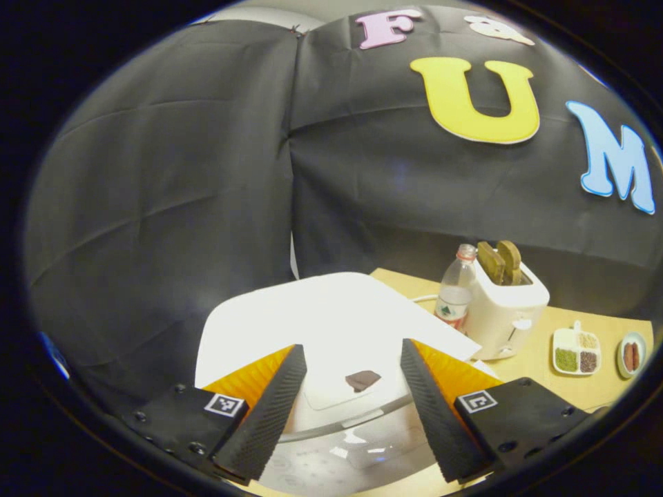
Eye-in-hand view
From the lens, the white rice cooker at column 331, row 324 is about 20.1 centimetres away.
Of the point at column 443, row 190 and the small dark button at column 362, row 379, the one with the larger depth is the point at column 443, row 190.
The distance from the camera to the point at column 517, row 270 is 28.3 centimetres.
Looking at the point at column 191, row 138 and the point at column 530, row 230, the camera sits closer to the point at column 530, row 230.
From the viewpoint of this photo, the point at column 492, row 259 is 32.1 centimetres away.
The actual distance between the white rice cooker at column 331, row 324 and the point at column 492, row 259 is close to 32.0 centimetres.
Looking through the camera, the point at column 398, row 172 is about 55.2 centimetres away.
